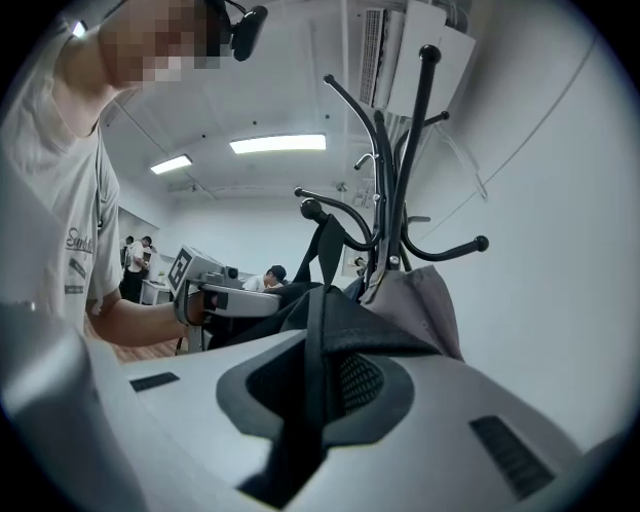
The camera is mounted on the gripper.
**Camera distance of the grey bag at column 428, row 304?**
4.6 inches

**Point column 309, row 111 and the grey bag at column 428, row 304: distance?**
90.6 inches

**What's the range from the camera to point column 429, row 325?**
4.2 inches

